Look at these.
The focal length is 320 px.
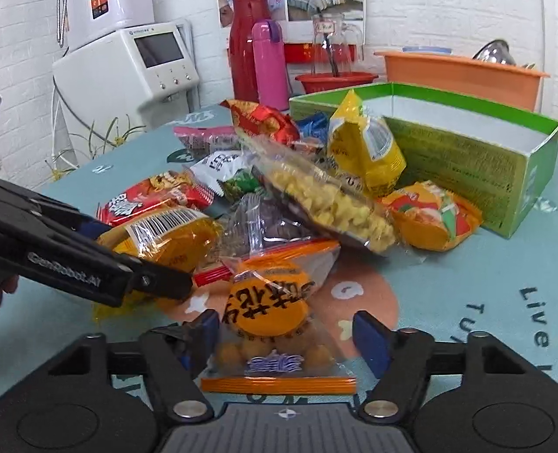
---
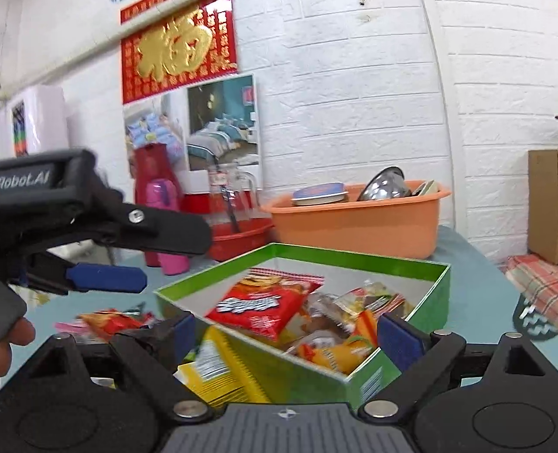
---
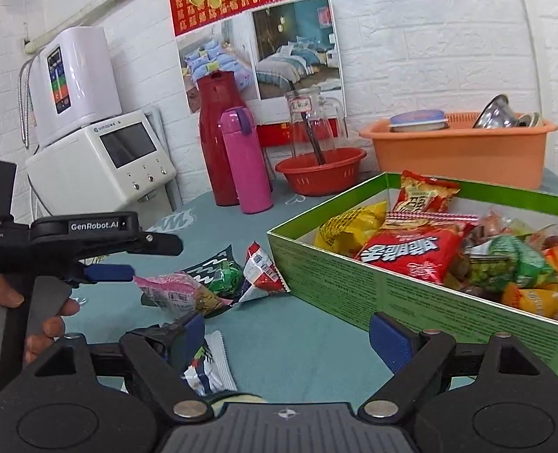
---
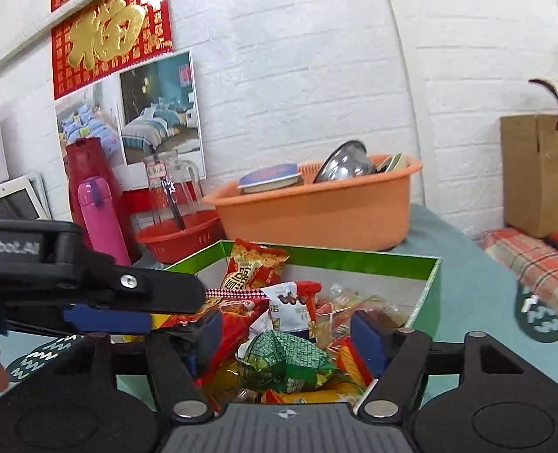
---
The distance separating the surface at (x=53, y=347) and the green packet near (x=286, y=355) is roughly 371 mm.
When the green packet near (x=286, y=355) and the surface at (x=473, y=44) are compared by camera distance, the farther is the surface at (x=473, y=44).
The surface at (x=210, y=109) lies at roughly 638 mm from the camera.
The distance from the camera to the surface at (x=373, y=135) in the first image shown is 211 mm.
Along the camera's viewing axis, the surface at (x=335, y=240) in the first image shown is 167 mm out.
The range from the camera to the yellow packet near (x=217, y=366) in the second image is 226 mm.
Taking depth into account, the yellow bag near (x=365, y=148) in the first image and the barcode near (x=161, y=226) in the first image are 140 mm apart.
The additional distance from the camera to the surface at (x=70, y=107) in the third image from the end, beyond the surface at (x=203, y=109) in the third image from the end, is 114 mm.
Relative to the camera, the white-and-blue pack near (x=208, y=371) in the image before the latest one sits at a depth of 229 mm.
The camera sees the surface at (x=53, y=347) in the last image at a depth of 342 mm.
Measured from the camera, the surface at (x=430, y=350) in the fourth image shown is 80 mm away.
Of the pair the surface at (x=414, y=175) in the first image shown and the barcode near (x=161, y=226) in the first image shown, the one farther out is the surface at (x=414, y=175) in the first image shown.
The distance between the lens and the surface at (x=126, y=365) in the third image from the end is 68 mm.
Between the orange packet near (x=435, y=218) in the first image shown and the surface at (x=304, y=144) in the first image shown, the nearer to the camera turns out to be the orange packet near (x=435, y=218) in the first image shown.
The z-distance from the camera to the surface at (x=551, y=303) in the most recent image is 358 mm.
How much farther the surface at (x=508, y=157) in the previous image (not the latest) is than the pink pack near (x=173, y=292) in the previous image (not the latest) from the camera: 75 mm.
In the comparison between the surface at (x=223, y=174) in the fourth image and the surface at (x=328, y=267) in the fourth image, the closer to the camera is the surface at (x=328, y=267) in the fourth image.
